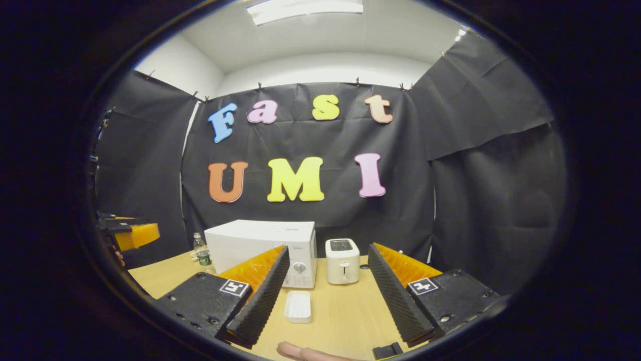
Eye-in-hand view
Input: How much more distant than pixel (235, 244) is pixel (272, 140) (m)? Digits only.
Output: 0.535
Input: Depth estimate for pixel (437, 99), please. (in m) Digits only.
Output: 0.714
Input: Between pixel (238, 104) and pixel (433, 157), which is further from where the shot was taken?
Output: pixel (238, 104)
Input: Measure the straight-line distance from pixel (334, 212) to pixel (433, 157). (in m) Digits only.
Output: 0.771
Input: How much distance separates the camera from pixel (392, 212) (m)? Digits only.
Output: 0.946
